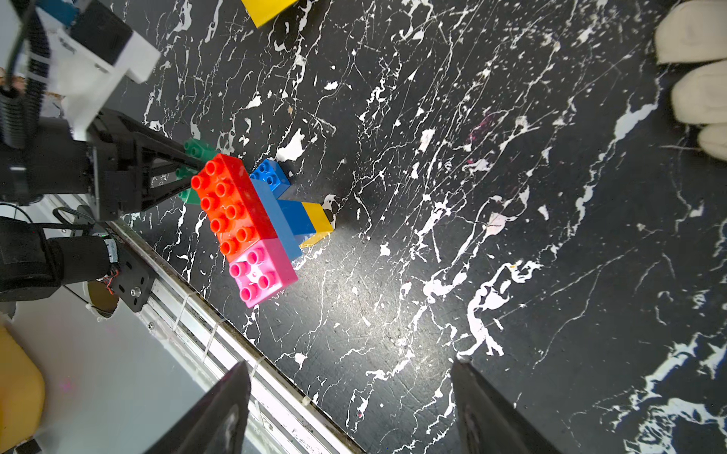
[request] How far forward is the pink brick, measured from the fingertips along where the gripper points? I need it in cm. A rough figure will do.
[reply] I'd say 7 cm.
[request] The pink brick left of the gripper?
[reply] Yes.
